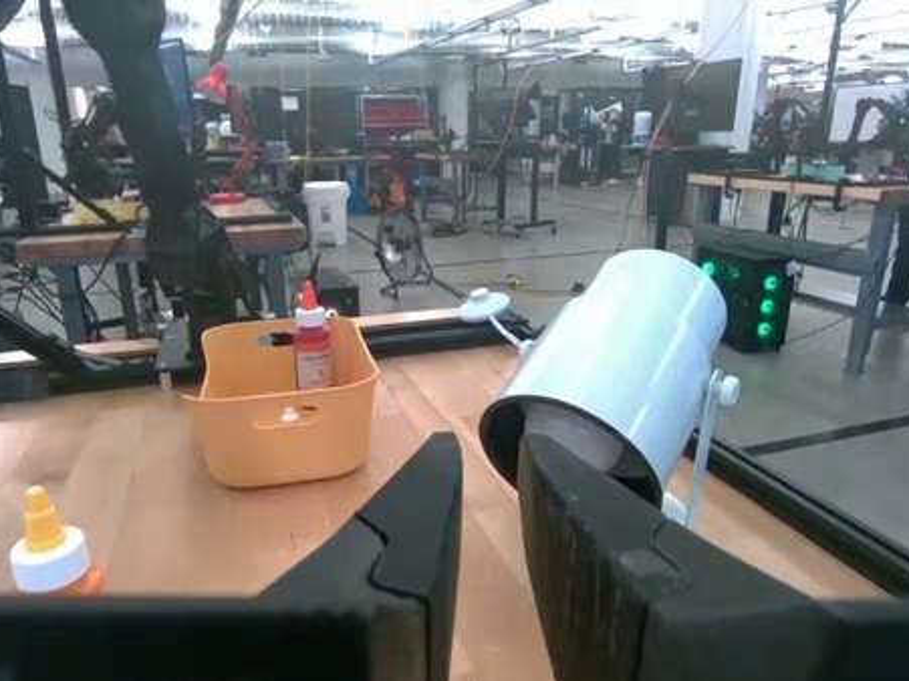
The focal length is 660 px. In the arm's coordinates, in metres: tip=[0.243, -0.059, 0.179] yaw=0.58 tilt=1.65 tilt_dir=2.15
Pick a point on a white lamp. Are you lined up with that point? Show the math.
White lamp: pixel (621, 373)
Spot straight below the gripper: below the picture
Offset right in the picture ≈ 0.087 m
Offset up in the picture ≈ 0.230 m
Picture right, in the arm's axes = (cos(yaw), sin(yaw)) = (cos(0.58), sin(0.58)) = (0.836, 0.548)
Picture up, in the arm's axes = (-sin(yaw), cos(yaw)) = (-0.548, 0.836)
Move = offset right · picture right + offset up · picture up = 0.087 · (0.836, 0.548) + 0.230 · (-0.548, 0.836) = (-0.053, 0.240) m
Target = tip + move = (0.243, -0.059) + (-0.053, 0.240) = (0.190, 0.181) m
Distance to move = √((-0.053)² + 0.240²) = 0.246 m
Lined up (within 0.02 m)? 0.246 ≥ 0.02, so no
